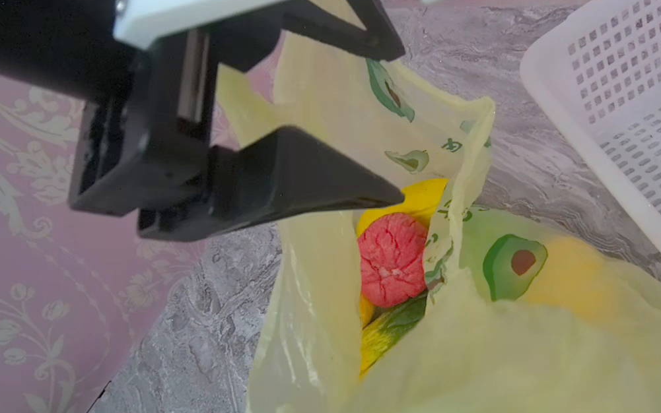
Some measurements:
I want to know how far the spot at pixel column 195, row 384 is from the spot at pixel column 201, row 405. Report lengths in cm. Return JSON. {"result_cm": 2.6}
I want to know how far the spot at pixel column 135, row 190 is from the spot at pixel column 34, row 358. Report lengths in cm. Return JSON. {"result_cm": 57.2}
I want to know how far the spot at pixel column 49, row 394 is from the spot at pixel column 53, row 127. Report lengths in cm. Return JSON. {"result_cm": 29.3}
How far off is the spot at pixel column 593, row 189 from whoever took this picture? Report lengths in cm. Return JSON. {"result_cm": 35.4}
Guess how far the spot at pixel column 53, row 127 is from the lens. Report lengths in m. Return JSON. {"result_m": 0.573}
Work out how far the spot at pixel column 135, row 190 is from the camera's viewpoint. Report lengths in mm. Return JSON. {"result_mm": 131}
